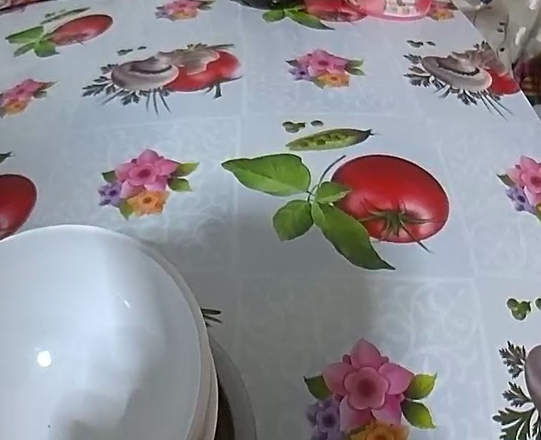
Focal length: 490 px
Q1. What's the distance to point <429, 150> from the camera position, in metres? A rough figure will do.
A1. Approx. 0.30 m

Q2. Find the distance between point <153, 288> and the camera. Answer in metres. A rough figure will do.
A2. Approx. 0.14 m

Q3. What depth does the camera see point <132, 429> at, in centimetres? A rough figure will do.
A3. Approx. 14 cm

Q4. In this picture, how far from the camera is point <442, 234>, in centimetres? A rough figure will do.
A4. Approx. 26 cm

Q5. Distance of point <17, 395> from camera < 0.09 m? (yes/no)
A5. No

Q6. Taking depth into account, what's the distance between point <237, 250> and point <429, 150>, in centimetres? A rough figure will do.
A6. Approx. 14 cm

